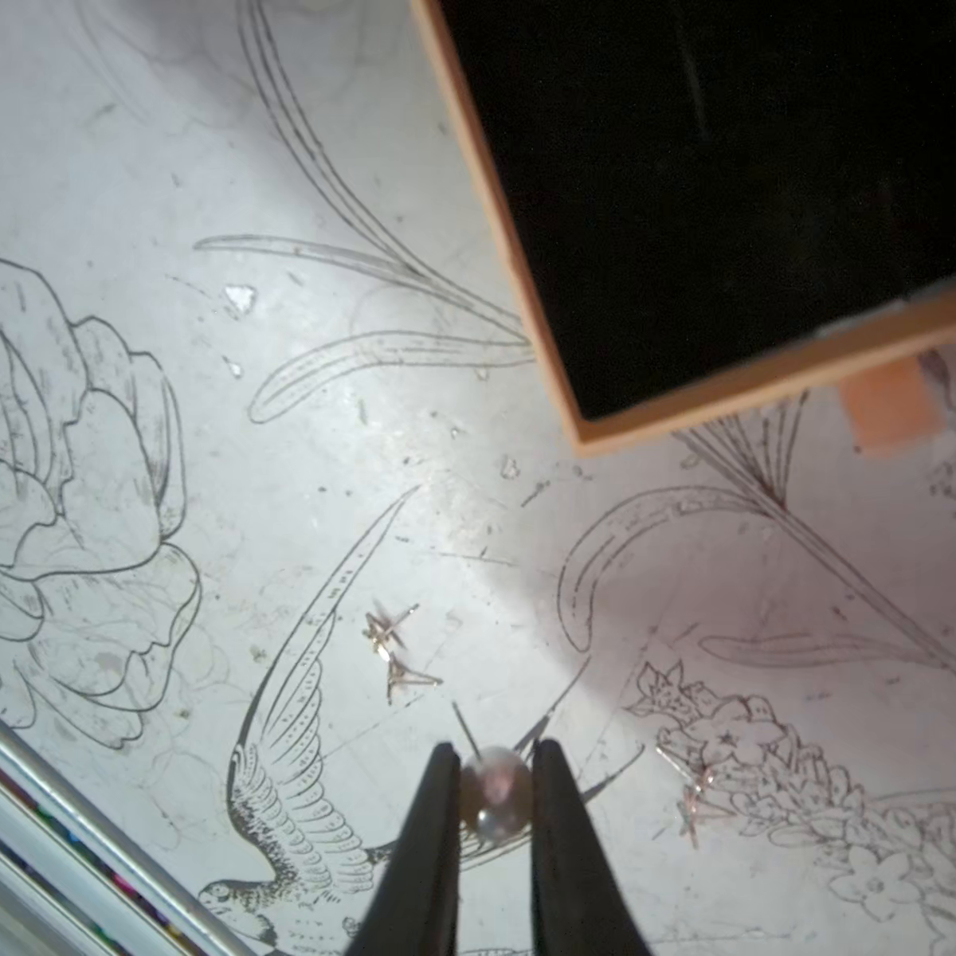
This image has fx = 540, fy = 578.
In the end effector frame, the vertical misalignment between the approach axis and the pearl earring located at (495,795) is 0.2 cm down.
